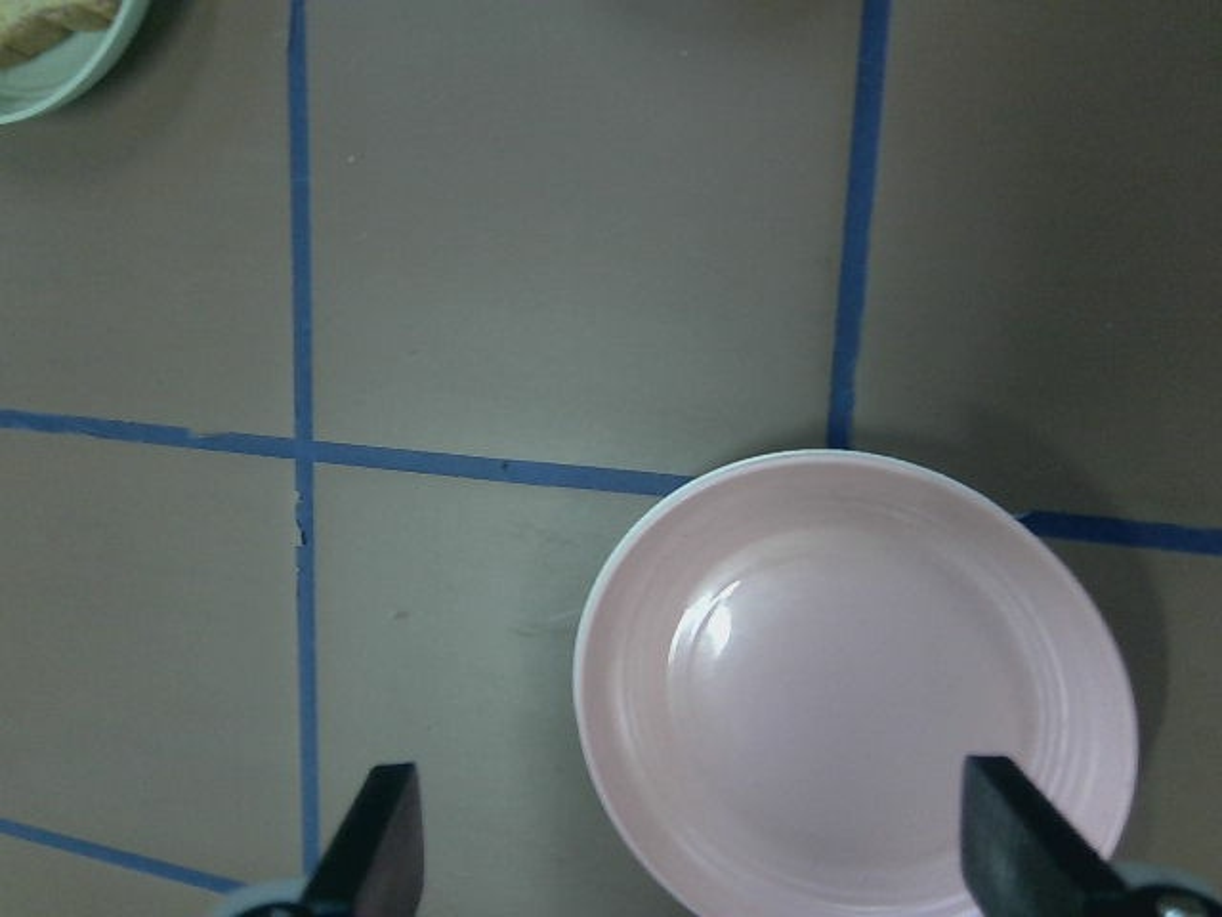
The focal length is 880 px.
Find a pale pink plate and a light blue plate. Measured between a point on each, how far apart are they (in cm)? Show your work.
Pale pink plate: pixel (816, 629), depth ≈ 35.6 cm
Light blue plate: pixel (44, 85), depth ≈ 42.0 cm
Difference in the image plane ≈ 43.2 cm
Depth difference = 42.0 - 35.6 = 6.4 cm
Straight-line distance = √(difference in the image plane² + depth difference²) = √(43.2² + 6.4²) = 43.7 cm
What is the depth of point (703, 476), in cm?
36.6
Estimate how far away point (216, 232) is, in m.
0.41
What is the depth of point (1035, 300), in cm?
32.2
